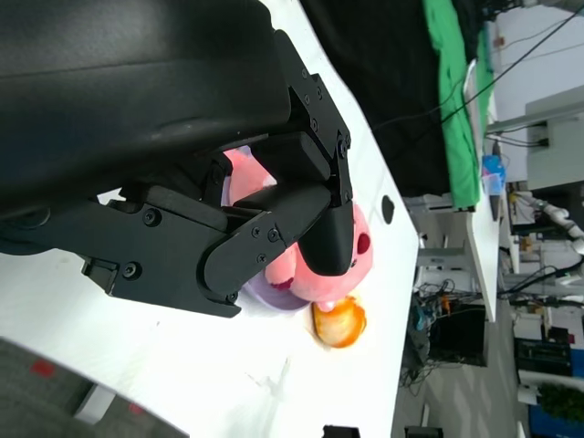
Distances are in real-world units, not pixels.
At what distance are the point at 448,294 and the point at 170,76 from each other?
278.2 cm

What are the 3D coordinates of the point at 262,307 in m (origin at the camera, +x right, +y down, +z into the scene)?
(-0.038, 0.097, 0.397)

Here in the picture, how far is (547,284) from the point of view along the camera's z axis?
2.23m

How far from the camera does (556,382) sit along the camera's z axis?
509.4 cm

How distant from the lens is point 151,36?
0.202 feet

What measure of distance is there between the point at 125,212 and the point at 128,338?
0.23 m

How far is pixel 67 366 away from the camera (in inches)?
9.24

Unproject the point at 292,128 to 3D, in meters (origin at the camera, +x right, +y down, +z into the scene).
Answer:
(-0.002, -0.031, 0.122)

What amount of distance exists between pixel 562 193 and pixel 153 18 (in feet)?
8.54

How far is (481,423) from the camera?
12.969 ft

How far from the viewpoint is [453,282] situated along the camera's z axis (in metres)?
2.56

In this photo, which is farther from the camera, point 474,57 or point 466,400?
point 466,400

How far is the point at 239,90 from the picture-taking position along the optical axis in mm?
77

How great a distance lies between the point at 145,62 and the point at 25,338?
229mm

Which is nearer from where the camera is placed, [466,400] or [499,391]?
[466,400]

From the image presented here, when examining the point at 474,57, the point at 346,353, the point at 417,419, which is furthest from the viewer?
the point at 417,419

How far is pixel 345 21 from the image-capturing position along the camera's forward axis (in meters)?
0.85

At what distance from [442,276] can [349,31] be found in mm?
2162

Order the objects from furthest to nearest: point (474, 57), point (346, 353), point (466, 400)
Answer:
point (466, 400) → point (474, 57) → point (346, 353)

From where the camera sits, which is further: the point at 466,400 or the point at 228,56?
the point at 466,400

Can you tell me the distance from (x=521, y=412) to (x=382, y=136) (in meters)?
6.43

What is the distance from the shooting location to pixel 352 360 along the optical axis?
1.828ft

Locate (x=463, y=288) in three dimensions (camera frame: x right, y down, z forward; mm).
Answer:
(1157, 487, 2508)
